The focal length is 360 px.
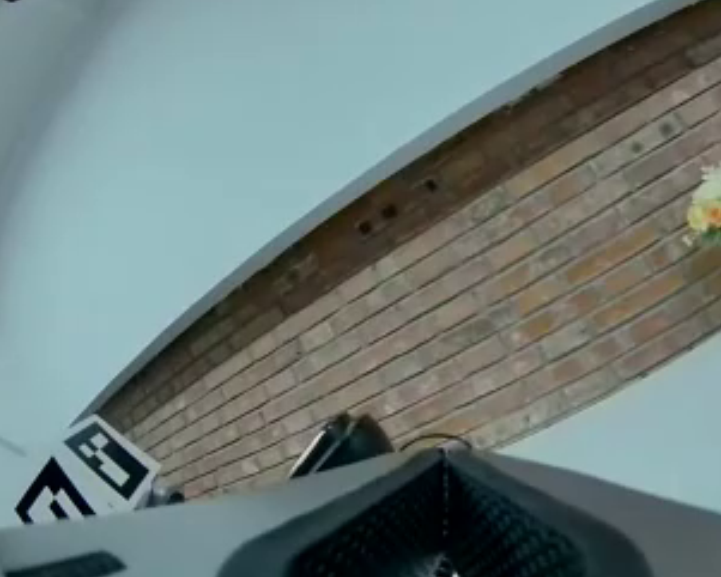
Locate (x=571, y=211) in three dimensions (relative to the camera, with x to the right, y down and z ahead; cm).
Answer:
(43.7, -16.1, 65.9)

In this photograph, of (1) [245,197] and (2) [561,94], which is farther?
(1) [245,197]

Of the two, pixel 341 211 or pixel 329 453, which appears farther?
pixel 341 211

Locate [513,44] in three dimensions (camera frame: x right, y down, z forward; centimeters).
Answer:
(27.4, -47.5, 56.3)

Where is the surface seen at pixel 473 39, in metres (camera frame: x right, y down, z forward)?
(0.200, -0.495, 0.595)

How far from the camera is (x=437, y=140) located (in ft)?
2.302

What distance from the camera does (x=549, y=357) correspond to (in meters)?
0.695

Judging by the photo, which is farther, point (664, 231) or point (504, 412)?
point (504, 412)

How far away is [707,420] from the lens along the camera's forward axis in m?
0.355

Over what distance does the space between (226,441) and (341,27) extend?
1195mm

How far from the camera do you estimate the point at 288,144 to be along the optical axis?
2.580 feet

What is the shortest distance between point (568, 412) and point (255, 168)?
89.7cm

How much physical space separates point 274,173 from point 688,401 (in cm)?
93.4

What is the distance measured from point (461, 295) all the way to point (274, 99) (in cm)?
62.6

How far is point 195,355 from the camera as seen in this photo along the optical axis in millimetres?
1159

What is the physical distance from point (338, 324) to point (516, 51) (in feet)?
2.405

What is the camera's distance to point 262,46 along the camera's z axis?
0.805m

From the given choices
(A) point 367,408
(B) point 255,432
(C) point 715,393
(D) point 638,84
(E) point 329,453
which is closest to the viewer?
(E) point 329,453

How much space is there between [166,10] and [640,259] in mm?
1526

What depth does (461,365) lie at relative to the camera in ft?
2.577

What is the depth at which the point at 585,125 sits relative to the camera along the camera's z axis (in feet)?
2.067

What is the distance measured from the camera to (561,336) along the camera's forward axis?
2.236 ft

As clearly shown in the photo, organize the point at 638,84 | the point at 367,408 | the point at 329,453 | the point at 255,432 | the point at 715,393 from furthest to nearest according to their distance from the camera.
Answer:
1. the point at 255,432
2. the point at 367,408
3. the point at 638,84
4. the point at 715,393
5. the point at 329,453
